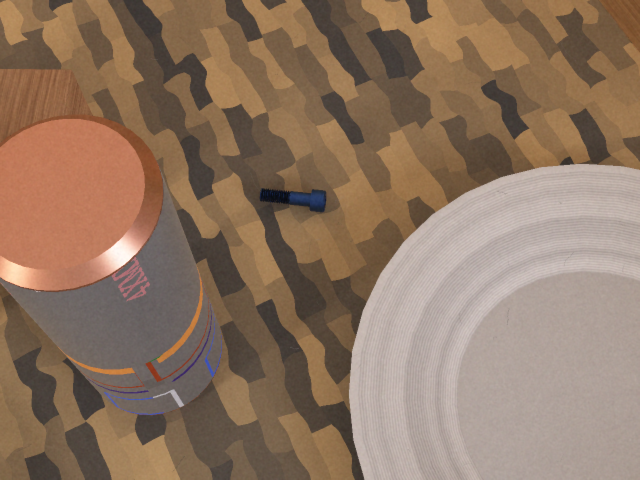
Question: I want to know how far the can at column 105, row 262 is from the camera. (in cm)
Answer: 23.2 centimeters

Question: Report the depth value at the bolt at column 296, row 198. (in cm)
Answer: 38.0 centimeters

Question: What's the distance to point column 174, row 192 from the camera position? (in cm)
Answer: 39.1 centimeters

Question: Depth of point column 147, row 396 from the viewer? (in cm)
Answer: 32.3 centimeters

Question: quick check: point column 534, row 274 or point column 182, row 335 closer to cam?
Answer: point column 182, row 335

